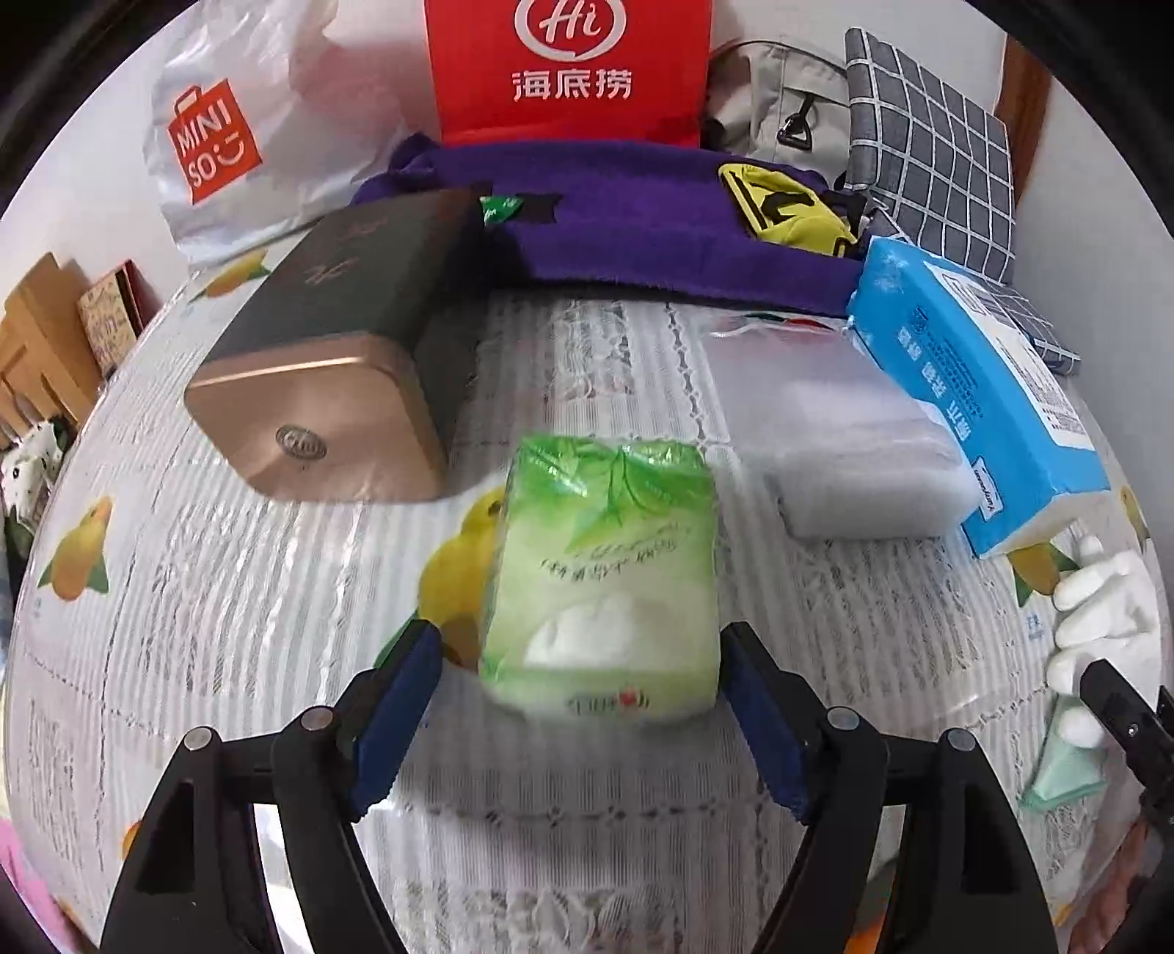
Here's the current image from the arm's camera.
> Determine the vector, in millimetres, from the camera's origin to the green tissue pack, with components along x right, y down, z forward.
(5, 20, 94)
